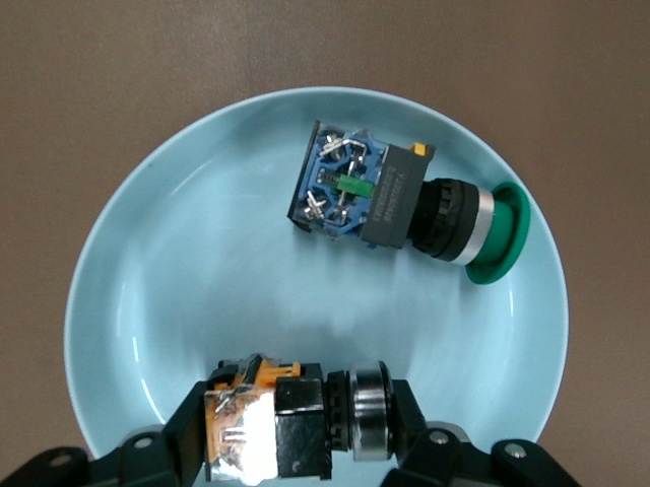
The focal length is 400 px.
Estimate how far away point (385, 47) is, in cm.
15.2
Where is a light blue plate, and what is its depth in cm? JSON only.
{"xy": [197, 274], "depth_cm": 15.1}
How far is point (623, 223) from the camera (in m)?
0.170
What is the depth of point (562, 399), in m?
0.176
